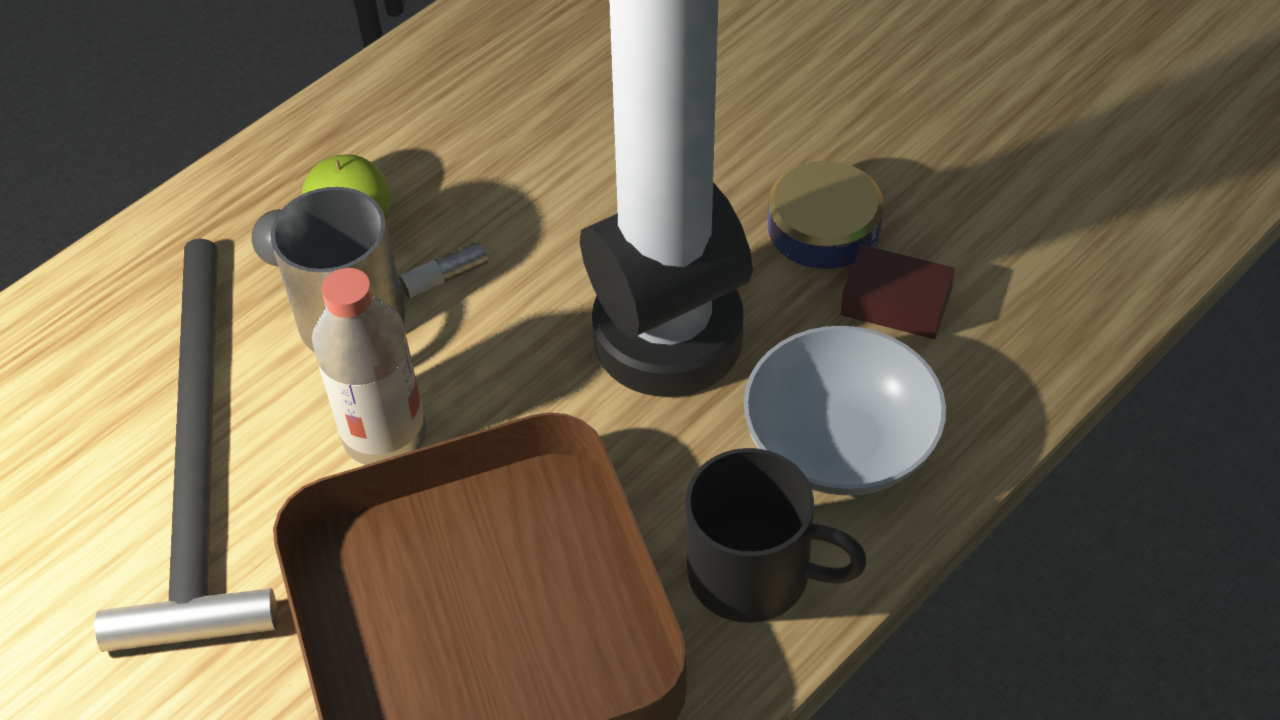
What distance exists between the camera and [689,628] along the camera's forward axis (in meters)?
1.114

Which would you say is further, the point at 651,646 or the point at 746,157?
the point at 746,157

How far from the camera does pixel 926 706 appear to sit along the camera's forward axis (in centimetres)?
199.9

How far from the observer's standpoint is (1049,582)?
6.862 ft

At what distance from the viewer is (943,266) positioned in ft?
4.118

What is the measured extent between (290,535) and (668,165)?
0.349 m

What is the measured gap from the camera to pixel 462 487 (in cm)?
118.2

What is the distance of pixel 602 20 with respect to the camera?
1.467 metres

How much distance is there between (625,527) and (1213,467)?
4.158ft

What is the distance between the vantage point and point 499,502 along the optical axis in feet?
3.850

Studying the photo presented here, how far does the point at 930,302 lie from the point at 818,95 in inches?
9.78

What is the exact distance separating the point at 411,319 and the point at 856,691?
3.089 feet

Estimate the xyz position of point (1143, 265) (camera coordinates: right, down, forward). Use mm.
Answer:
(370, -70, 1284)

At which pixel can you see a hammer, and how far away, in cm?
[191, 496], 115.8 cm

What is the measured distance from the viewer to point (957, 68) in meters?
1.417

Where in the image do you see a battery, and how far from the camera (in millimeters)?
(443, 269), 1284 millimeters

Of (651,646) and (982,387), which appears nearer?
(651,646)

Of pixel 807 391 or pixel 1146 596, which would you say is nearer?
pixel 807 391

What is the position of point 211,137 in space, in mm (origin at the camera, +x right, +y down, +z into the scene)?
(-639, -332, 2602)
